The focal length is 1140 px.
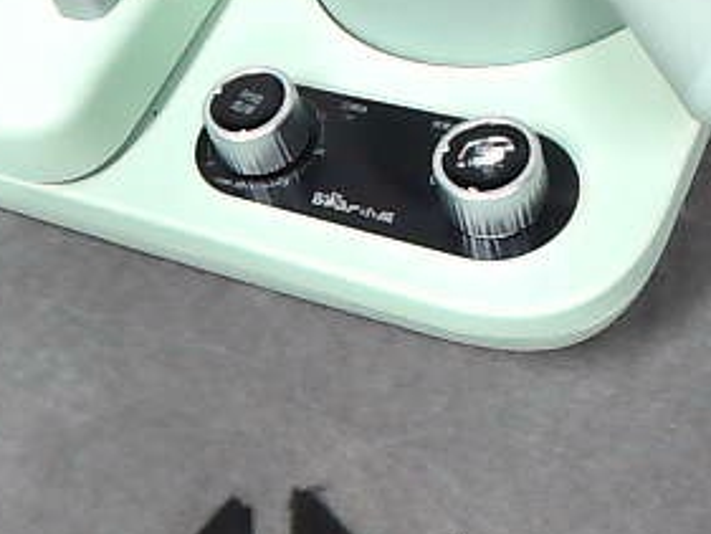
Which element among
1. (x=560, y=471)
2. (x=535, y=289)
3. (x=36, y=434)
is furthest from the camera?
(x=36, y=434)

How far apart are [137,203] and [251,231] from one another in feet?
0.152

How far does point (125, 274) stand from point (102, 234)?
0.101 feet

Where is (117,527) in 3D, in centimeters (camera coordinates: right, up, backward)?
(-8.2, -9.0, -39.1)

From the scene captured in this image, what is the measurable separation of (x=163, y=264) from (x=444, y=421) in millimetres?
134

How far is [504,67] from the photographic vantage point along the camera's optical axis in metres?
0.391

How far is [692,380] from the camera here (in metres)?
0.375

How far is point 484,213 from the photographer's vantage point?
34.8cm

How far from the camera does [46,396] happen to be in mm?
427

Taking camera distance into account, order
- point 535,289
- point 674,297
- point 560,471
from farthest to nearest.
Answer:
point 674,297 → point 560,471 → point 535,289

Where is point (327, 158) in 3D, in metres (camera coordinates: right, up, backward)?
(-0.009, 0.037, -0.386)

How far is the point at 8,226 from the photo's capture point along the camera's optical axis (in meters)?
0.479

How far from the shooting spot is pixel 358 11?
0.396 m

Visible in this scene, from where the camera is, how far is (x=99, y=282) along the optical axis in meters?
0.451

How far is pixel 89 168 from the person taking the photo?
40.6cm

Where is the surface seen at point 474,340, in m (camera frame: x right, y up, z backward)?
(0.037, -0.023, -0.364)

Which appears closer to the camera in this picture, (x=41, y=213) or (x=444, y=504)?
(x=444, y=504)

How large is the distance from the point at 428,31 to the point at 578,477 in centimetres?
15.3

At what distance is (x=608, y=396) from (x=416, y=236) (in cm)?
8.3

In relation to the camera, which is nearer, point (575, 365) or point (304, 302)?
point (575, 365)

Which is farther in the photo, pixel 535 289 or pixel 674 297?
pixel 674 297

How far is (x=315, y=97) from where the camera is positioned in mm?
402

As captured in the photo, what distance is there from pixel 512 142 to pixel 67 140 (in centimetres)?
15.5
